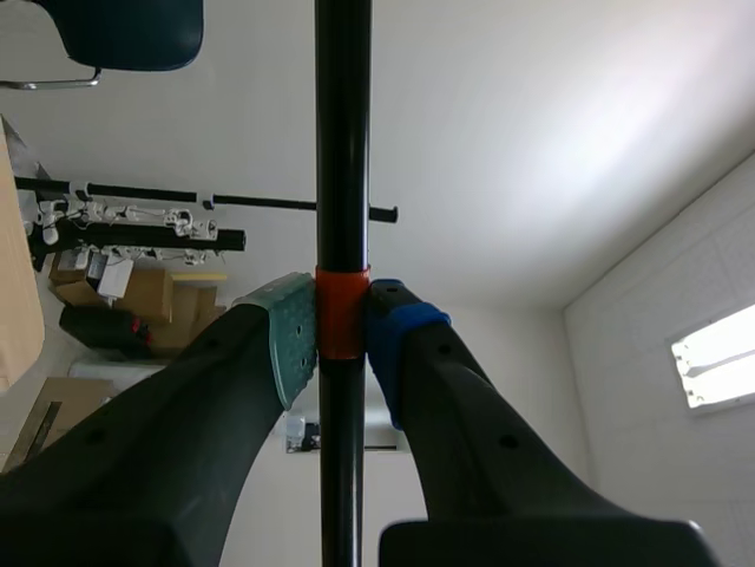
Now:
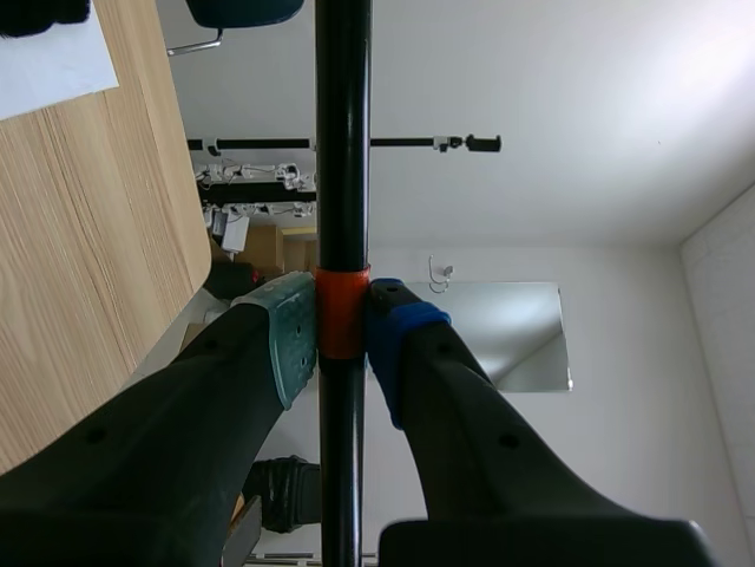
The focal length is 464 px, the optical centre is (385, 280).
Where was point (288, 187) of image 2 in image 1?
[179, 233]
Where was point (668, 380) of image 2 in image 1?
[552, 439]
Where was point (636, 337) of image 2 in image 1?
[524, 396]
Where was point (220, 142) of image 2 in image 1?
[91, 187]
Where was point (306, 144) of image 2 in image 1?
[192, 198]
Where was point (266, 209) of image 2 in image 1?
[153, 254]
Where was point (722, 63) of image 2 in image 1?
[596, 156]
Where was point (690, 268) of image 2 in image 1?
[572, 332]
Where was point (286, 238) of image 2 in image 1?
[176, 283]
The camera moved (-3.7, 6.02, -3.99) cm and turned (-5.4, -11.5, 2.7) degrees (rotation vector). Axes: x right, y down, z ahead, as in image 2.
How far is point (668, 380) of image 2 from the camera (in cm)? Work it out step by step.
Same point in image 1: (552, 439)
Lens distortion: small
With the camera's turn undone = (552, 439) rotated by (5.4, 11.5, -2.7) degrees = (667, 394)
Disparity in y = 394 - 380 = 14 px
Pixels from centre = 394 - 280 = 114 px
Depth = (focal length * move down - pixels from centre * move ahead) / disparity = (464 * 6.02 - 114 * (-3.99)) / 14 = (2793.28 - (-454.86)) / 14 = 3248.14 / 14 = 232.0 cm
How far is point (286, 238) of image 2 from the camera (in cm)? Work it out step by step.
Same point in image 1: (176, 283)
Lens distortion: small
With the camera's turn undone = (176, 283) rotated by (5.4, 11.5, -2.7) degrees = (279, 247)
Disparity in y = 247 - 238 = 9 px, too small to triangulate
Depth by eye ≈ 251.5 cm
